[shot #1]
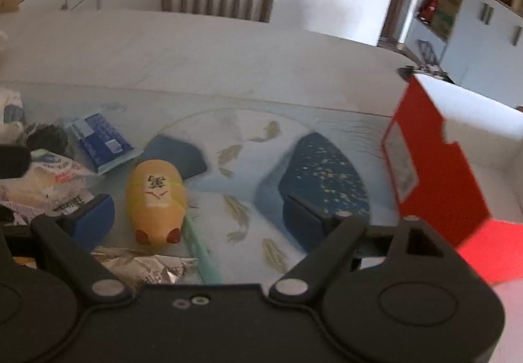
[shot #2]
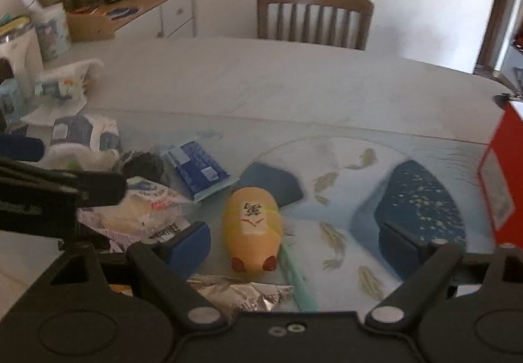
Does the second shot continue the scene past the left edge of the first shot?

Yes

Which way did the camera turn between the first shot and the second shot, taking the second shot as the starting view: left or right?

Right

